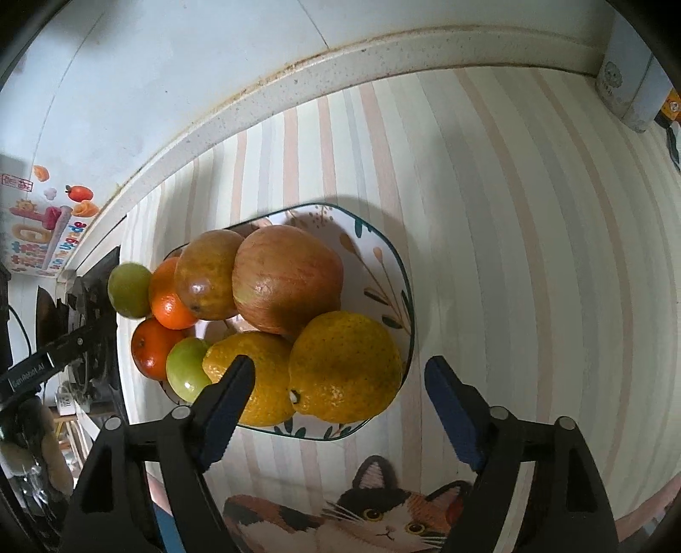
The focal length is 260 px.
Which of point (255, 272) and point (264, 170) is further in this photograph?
point (264, 170)

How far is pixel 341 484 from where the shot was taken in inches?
6.67

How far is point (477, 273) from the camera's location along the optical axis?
0.154 meters

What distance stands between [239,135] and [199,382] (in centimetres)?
25.9

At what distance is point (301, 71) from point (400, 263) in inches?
8.09

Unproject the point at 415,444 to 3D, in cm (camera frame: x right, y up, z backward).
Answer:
(5.3, -10.8, -15.5)

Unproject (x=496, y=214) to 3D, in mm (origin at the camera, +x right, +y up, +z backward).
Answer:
(108, 51, -151)

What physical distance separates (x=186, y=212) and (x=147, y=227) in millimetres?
107

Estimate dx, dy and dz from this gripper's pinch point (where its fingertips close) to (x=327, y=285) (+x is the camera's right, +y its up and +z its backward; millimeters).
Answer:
(-7, 38, -9)

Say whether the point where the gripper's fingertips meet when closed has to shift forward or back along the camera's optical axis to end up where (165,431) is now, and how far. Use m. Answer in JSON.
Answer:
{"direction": "back", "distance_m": 0.071}

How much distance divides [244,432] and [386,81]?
1.176 feet

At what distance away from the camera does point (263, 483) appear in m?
0.195

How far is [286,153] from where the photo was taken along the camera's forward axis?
22.1cm

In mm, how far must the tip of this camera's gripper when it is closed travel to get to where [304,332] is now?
23

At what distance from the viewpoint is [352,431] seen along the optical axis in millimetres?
143

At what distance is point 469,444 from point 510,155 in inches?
7.62

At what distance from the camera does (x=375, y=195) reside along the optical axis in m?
0.185

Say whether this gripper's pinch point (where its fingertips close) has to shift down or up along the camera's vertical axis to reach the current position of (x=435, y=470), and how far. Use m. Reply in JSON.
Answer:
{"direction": "down", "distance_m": 0.093}

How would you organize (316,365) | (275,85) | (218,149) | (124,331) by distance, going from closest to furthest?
1. (316,365)
2. (275,85)
3. (218,149)
4. (124,331)

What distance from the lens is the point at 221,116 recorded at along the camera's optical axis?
222 millimetres

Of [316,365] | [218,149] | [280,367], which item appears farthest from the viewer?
[218,149]

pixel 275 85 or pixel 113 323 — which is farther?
pixel 113 323

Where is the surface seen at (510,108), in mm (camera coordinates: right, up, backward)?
(147, 154, -147)

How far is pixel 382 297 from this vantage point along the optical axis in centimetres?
15.9

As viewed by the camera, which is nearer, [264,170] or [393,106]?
[393,106]

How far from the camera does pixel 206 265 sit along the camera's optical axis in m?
0.151

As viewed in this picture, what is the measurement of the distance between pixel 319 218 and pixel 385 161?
7.2cm
